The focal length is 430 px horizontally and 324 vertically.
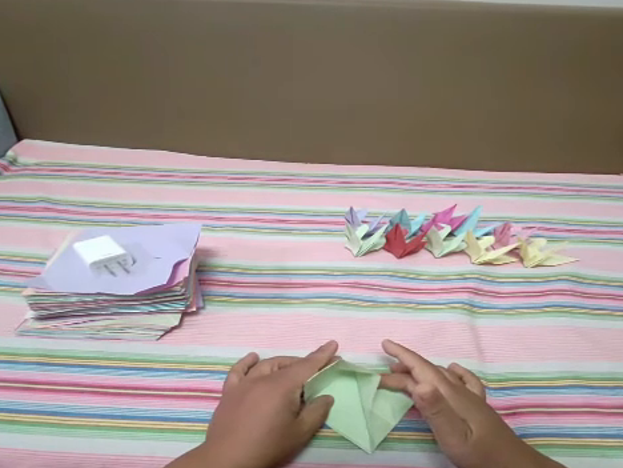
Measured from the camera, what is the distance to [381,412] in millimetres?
346

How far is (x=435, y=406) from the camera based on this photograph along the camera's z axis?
11.05 inches

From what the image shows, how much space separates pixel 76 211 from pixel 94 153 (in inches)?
10.32

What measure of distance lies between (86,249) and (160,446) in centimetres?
24.8

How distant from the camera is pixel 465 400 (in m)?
0.302

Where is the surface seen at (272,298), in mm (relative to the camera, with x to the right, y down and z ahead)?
(-44, 97, 479)

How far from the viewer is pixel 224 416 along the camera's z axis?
319 millimetres

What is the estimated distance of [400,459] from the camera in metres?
0.333

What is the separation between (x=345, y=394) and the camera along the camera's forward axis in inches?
14.45

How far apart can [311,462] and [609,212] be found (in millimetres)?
703

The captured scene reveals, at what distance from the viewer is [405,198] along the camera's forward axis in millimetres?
632

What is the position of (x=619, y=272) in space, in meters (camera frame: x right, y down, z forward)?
(0.394, 0.065, 0.537)

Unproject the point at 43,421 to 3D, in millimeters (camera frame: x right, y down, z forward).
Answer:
(-217, 202, 346)

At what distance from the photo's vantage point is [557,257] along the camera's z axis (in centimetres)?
54.9

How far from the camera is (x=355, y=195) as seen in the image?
0.611 metres

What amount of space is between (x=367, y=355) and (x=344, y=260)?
18.5 cm
